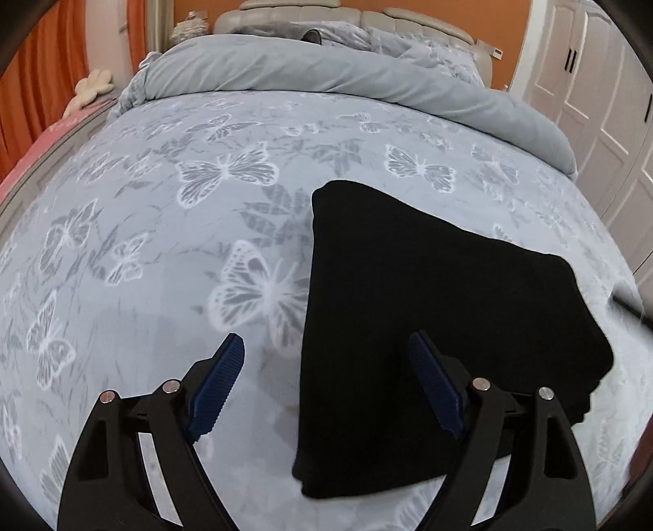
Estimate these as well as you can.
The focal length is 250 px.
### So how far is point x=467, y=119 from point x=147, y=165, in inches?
32.4 in

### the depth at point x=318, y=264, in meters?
0.185 m

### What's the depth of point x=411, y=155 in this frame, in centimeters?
38.3 cm

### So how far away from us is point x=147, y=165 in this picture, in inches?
12.5 in

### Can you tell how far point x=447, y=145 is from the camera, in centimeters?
45.3 cm

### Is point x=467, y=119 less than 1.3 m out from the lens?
yes

